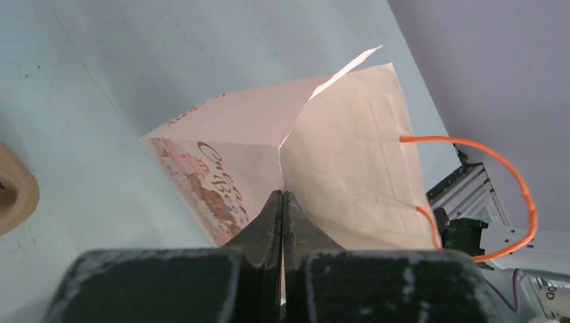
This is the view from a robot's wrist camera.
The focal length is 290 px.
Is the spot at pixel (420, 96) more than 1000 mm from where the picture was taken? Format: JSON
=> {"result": false}
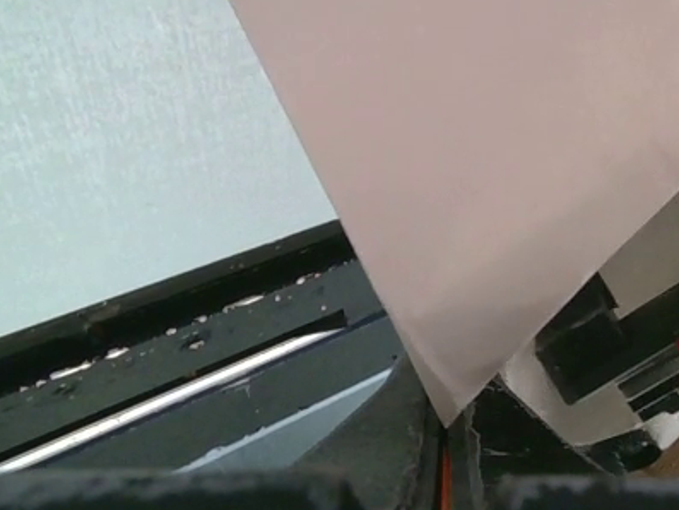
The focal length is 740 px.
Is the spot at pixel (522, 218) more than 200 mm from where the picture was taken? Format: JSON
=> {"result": false}
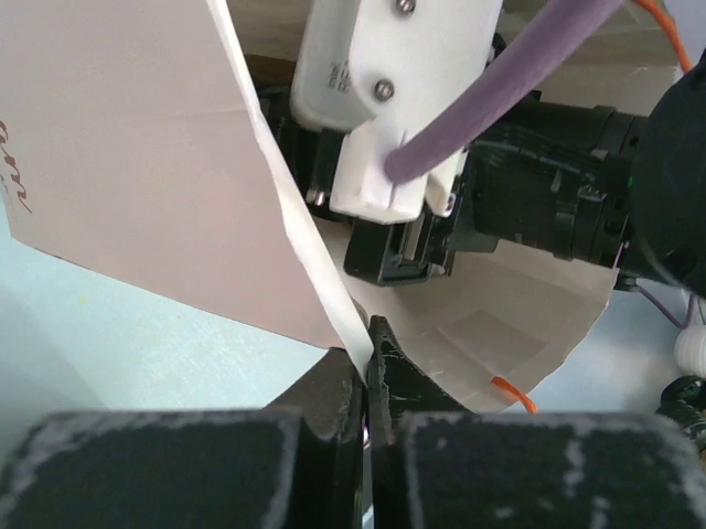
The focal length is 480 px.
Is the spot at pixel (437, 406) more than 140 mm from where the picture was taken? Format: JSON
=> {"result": false}
